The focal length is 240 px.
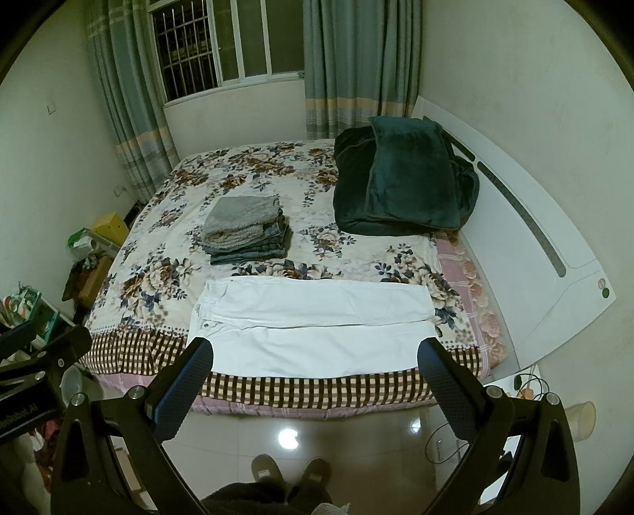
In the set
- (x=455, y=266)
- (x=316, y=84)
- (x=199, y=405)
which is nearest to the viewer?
(x=199, y=405)

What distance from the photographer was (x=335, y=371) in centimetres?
69.1

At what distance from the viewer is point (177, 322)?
0.789 m

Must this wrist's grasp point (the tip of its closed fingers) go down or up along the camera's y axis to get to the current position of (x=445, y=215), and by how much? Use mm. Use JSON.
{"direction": "up", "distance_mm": 263}

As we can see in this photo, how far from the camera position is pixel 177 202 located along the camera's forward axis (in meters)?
1.273

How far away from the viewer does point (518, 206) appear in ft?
2.364

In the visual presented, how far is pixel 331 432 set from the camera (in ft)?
3.092

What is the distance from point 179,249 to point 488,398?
1203 mm

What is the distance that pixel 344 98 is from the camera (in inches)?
61.92

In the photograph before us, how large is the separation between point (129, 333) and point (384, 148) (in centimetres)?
137.8

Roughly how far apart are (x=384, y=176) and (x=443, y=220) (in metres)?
0.315

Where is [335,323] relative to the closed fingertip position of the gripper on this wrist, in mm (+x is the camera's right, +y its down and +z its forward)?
(56, 146, 662)

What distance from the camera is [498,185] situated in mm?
826

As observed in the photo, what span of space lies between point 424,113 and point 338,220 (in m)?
1.208

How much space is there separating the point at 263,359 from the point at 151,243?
88.9 centimetres

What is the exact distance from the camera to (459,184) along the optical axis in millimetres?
948

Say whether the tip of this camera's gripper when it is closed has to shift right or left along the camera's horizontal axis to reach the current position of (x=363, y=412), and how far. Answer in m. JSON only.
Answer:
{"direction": "right", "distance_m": 0.147}

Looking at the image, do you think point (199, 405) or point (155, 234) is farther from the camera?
point (155, 234)

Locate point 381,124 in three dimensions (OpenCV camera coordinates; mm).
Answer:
(329, -745, 1068)

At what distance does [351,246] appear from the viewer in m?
1.021

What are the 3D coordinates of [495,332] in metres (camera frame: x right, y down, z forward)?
(0.712, 0.257, 0.761)

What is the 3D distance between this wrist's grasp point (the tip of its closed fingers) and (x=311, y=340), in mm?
655

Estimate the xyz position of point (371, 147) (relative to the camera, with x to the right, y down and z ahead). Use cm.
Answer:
(26.3, -60.3, 107.9)

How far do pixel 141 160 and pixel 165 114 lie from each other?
51.6 cm

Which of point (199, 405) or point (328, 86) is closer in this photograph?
point (199, 405)

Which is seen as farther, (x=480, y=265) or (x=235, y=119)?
(x=235, y=119)

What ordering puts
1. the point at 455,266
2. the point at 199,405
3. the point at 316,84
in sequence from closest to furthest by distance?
the point at 199,405 < the point at 455,266 < the point at 316,84
